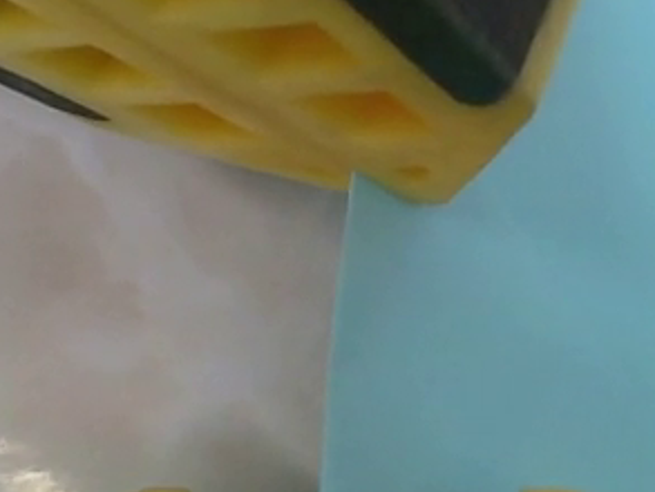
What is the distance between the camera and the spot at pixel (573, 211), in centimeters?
14.3 centimeters.
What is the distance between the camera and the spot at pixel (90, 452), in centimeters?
11.6 centimeters.
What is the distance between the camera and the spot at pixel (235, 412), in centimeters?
12.1 centimeters.
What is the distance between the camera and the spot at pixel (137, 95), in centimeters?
9.0 centimeters.
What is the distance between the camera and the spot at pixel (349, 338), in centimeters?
12.7 centimeters.
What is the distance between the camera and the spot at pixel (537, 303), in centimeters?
13.5 centimeters.
